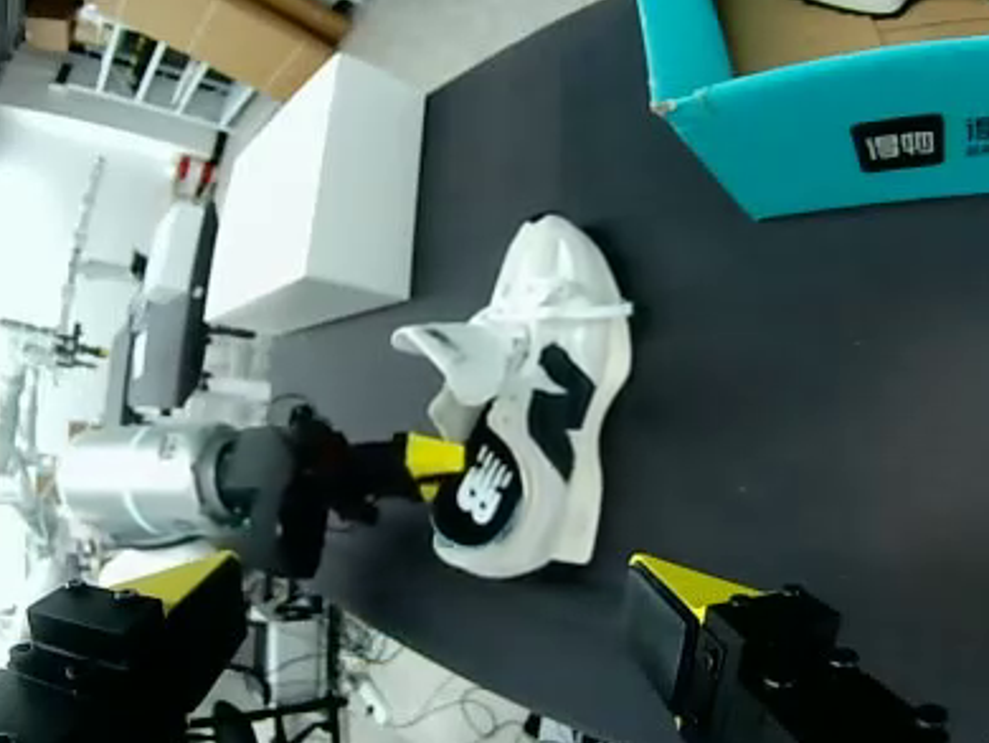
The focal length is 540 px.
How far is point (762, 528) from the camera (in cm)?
29.8
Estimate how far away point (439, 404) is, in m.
0.392
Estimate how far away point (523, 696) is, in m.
0.423
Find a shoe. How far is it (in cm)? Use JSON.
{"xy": [541, 374], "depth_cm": 37.4}
